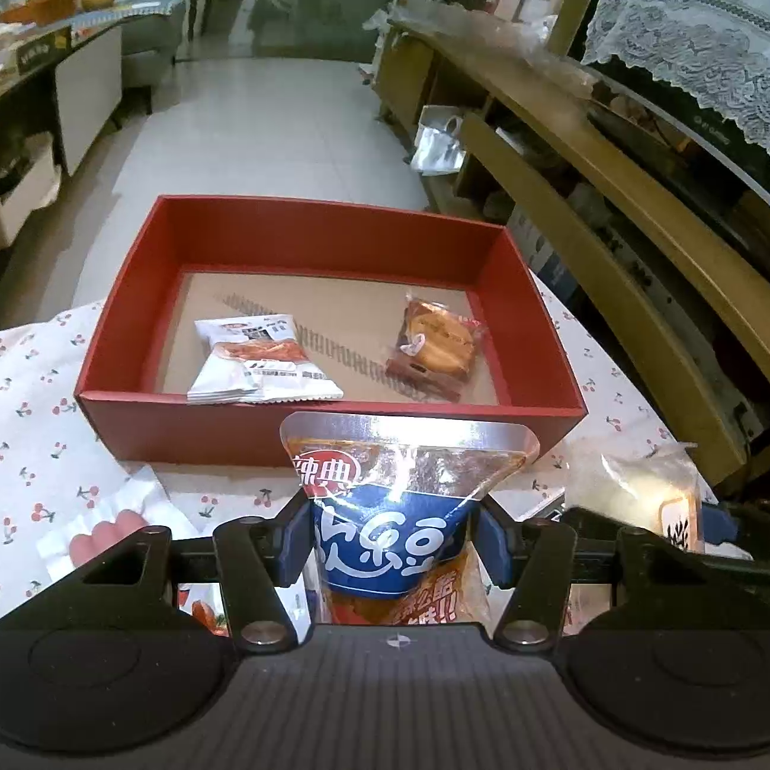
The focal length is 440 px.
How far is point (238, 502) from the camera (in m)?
0.242
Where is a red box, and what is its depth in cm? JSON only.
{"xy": [189, 236], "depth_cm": 31.2}
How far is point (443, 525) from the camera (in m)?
0.130
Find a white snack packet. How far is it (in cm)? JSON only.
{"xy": [255, 362], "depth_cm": 20.5}
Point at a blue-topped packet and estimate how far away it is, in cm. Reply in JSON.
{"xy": [393, 487], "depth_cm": 13.4}
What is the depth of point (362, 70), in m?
1.786
